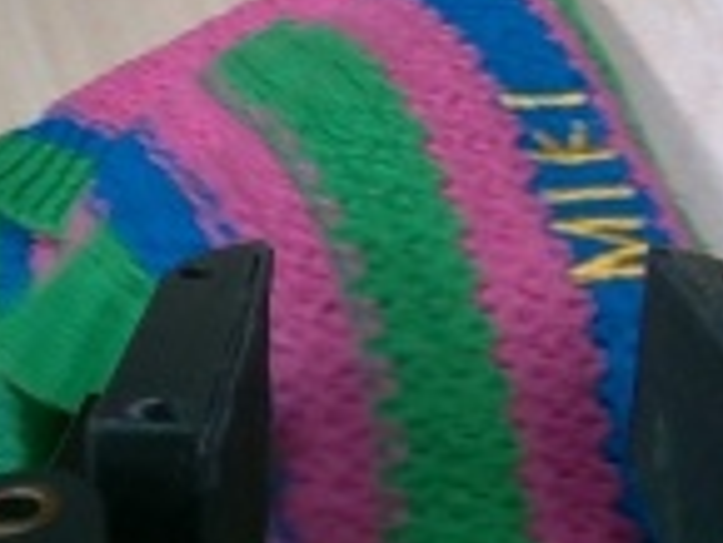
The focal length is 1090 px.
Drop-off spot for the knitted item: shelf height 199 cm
### Report the depth value at the point at (152, 52). I need it in centimetres.
Close to 20.9 centimeters.

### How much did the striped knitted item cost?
Can't tell from the photo.

### Please compute the straight-line distance between the point at (196, 102) and the knit at (416, 226). I need it in centimetres.
It's about 4.8 centimeters.

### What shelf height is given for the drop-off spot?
199 cm

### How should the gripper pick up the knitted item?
Pinch a fold gently, without snagging the yarn.

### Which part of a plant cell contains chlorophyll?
The chloroplasts.

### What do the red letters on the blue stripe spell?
The letters are yellow, not red; they spell MIKI.

### Would you say the point at (625, 515) is behind the knit at (416, 226), depth-wise, from the camera's view?
No.

